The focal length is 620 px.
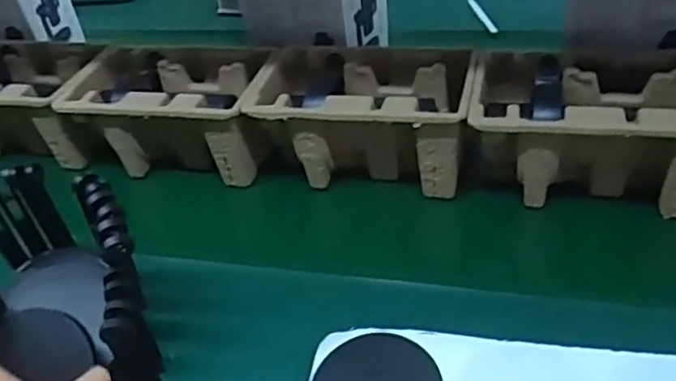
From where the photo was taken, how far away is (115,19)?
3.650ft

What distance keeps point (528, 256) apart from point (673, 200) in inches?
5.88

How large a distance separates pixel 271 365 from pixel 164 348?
91mm

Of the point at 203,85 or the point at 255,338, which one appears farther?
the point at 203,85

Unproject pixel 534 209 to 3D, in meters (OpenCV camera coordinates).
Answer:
(0.200, 0.019, 0.636)

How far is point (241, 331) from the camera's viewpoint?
0.544 metres

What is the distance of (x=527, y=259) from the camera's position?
66.2 centimetres

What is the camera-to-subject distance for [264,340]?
0.540 m

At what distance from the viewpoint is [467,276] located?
0.694 meters

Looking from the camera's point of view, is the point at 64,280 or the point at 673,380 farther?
the point at 64,280

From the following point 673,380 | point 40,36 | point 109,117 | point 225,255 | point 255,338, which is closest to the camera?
point 673,380

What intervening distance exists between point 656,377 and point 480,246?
26.5cm

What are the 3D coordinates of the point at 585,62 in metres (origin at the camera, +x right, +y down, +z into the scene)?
(0.246, -0.128, 0.621)

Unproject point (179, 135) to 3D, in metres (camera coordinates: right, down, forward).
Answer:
(-0.186, -0.064, 0.731)

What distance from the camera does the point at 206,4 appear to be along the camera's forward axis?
110.4cm

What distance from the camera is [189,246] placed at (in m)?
0.770

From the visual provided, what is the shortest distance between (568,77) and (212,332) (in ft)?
1.389

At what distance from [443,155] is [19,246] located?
0.404 meters

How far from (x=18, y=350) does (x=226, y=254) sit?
11.66 inches

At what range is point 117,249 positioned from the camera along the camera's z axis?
450 millimetres

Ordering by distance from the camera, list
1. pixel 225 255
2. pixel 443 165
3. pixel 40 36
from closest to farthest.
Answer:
pixel 443 165 < pixel 225 255 < pixel 40 36

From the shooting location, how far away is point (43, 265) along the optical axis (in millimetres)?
579

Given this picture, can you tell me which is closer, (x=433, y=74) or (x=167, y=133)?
(x=433, y=74)
